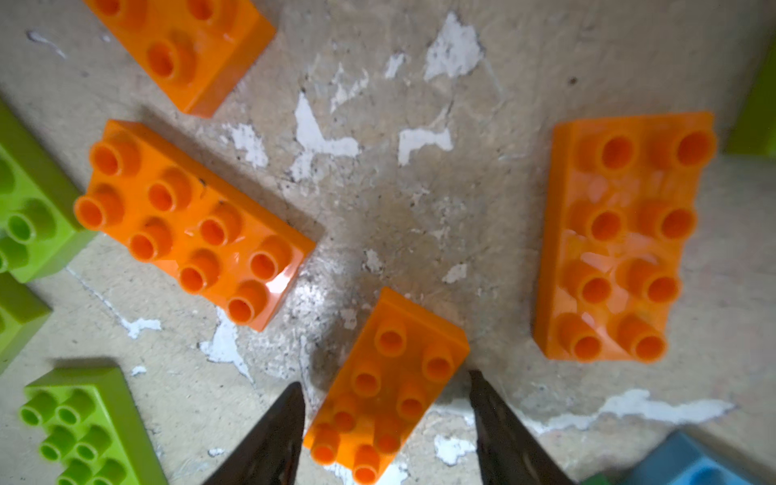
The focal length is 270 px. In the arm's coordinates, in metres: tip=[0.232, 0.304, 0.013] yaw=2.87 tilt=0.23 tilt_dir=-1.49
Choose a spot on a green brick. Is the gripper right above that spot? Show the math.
Green brick: at (79, 405)
Where the gripper would land: (387, 397)
Offset right in the picture ~ -0.114 m
Offset up in the picture ~ -0.007 m
Picture right, in the arm's axes = (cos(yaw), sin(yaw)) = (cos(2.87), sin(2.87)) = (-0.963, 0.268)
Picture up, in the arm's axes = (-sin(yaw), cos(yaw)) = (-0.268, -0.963)
Move = offset right * picture right + offset up * picture up = -0.114 * (-0.963, 0.268) + (-0.007) * (-0.268, -0.963) = (0.112, -0.024) m
Goal = tip + move = (0.232, 0.304) + (0.112, -0.024) = (0.344, 0.280) m
Distance to move = sqrt(0.112**2 + (-0.024)**2) = 0.115 m
Lined up (within 0.02 m)? 0.115 >= 0.02, so no
